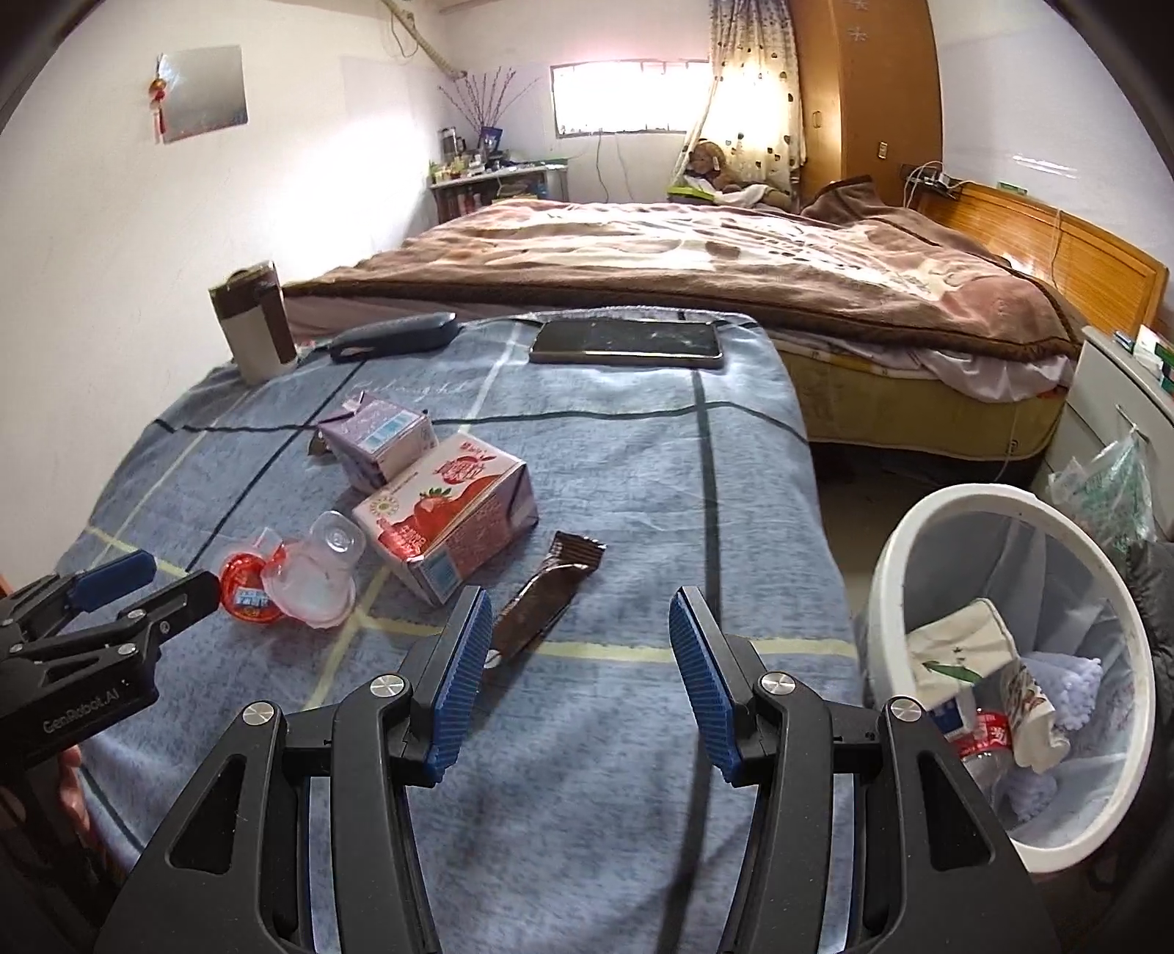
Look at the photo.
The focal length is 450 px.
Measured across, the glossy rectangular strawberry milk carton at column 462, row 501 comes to seven centimetres.
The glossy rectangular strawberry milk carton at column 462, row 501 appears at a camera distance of nineteen centimetres.
